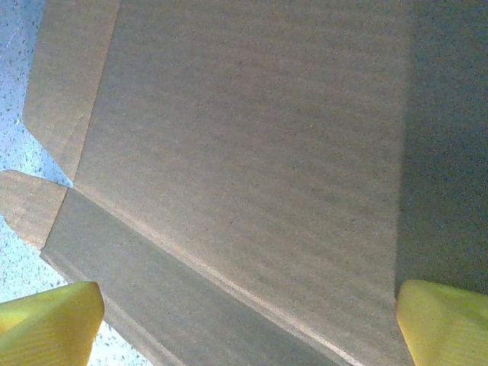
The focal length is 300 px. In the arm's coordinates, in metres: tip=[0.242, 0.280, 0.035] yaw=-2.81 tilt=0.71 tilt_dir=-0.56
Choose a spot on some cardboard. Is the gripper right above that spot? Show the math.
Cardboard: at (242, 158)
Where the gripper would land: (280, 279)
Error right in the image ≈ -0.014 m
Error up in the image ≈ 0.048 m
Image right, in the arm's axes = (cos(yaw), sin(yaw)) = (cos(-2.81), sin(-2.81)) = (-0.946, -0.326)
Image up, in the arm's axes = (-sin(yaw), cos(yaw)) = (0.326, -0.946)
Move = error right * image right + error up * image up = -0.014 * (-0.946, -0.326) + 0.048 * (0.326, -0.946) = (0.029, -0.041) m
New position = tip + move = (0.242, 0.280) + (0.029, -0.041) = (0.271, 0.239) m
Length of the move = sqrt(0.029^2 + (-0.041)^2) = 0.050 m
Lined up (within 0.02 m)? 0.050 >= 0.02, so no
